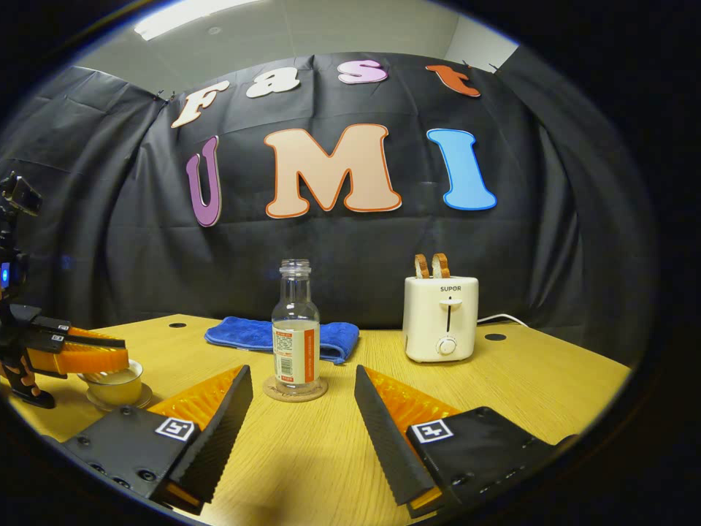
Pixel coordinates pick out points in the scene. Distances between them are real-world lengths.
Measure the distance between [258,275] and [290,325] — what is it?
17.17 inches

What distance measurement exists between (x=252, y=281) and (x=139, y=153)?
972mm

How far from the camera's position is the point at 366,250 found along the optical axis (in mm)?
595

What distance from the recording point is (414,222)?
0.575 m

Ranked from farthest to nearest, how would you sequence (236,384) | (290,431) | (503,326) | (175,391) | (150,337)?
(503,326) > (150,337) > (175,391) > (290,431) > (236,384)

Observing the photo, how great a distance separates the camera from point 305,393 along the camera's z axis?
0.257m

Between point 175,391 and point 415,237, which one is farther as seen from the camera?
point 415,237

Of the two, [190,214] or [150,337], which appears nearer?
[150,337]

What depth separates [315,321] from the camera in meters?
0.269

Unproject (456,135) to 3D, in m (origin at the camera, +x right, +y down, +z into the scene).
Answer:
(0.339, -0.428, 0.549)

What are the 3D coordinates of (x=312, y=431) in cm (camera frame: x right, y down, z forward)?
(-3.0, 20.2, 18.3)

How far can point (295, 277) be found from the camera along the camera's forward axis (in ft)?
0.889

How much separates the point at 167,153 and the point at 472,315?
1244 millimetres

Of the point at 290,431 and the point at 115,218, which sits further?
the point at 115,218

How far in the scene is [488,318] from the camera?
55.7 cm

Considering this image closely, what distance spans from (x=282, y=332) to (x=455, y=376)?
0.905 ft

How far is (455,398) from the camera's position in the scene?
0.234 m

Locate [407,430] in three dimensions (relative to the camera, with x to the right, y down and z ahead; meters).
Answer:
(0.028, 0.077, 0.070)

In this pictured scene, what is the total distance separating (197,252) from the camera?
658 mm

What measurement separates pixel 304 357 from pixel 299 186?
0.517m

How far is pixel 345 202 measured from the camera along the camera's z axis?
1.946 feet

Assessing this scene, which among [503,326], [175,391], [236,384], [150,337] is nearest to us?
[236,384]

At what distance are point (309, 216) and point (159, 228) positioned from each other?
0.644m
